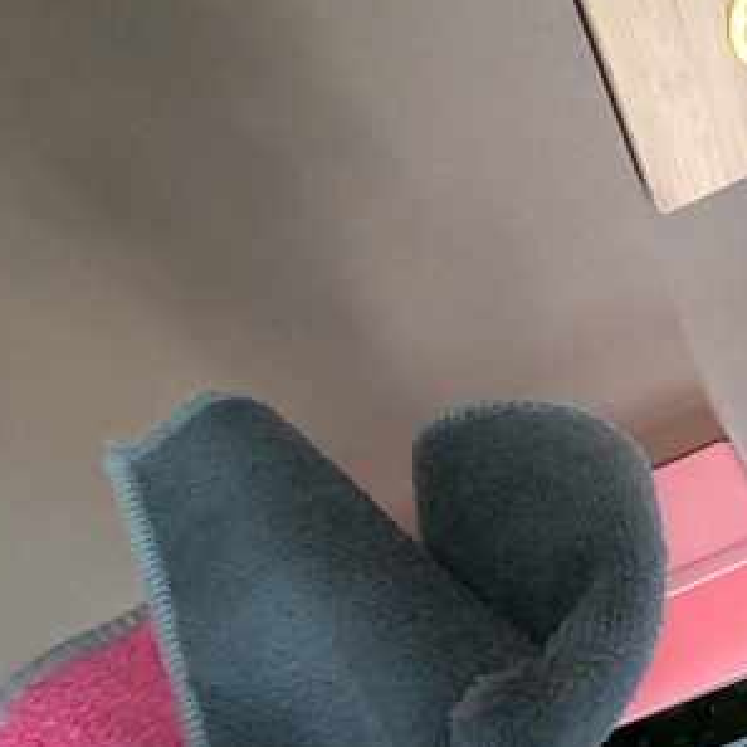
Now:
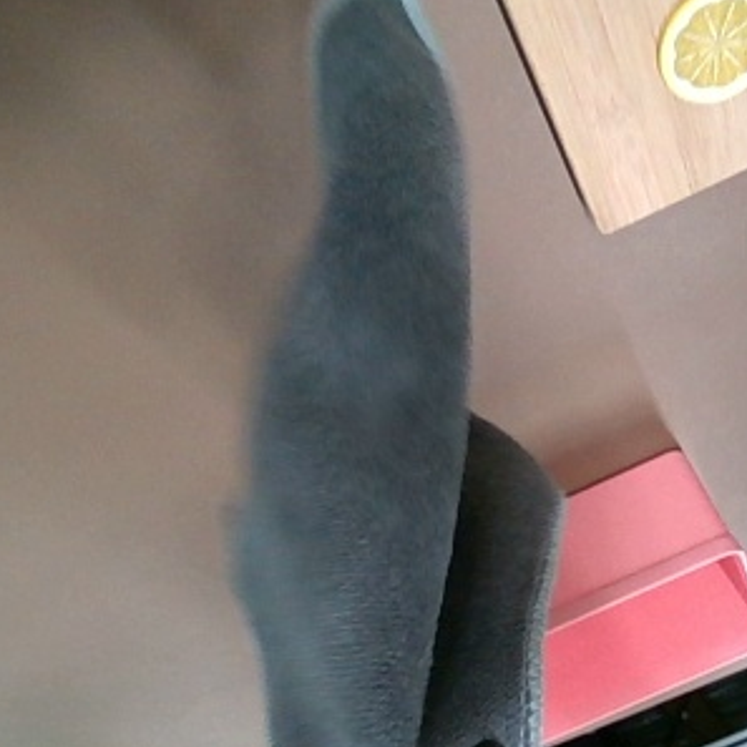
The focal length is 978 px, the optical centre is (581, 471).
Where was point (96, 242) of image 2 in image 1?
[137, 218]
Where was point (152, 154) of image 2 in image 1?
[196, 125]
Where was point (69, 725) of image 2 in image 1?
hidden
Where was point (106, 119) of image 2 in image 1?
[149, 86]
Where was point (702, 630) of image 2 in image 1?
[746, 625]
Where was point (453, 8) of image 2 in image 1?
out of view
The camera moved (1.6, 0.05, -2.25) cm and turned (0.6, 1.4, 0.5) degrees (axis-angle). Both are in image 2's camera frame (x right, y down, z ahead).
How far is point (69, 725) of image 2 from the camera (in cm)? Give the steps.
In image 1: hidden, so can't triangulate
Depth by eye ≈ 79.2 cm
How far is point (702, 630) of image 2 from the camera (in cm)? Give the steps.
In image 1: (746, 625)
Lens distortion: small
Corrected for the turn = (746, 625) rotated by (-0.6, -1.4, -0.5) degrees = (723, 634)
Shift in x = 723 - 702 = 21 px
Pixels from centre = 723 - 581 = 142 px
Depth = (focal length × move right - pixels from centre × move ahead) / shift = (978 × 1.6 - 142 × (-2.25)) / 21 = (1564.8 - (-319.5)) / 21 = 1884.3 / 21 = 89.7 cm
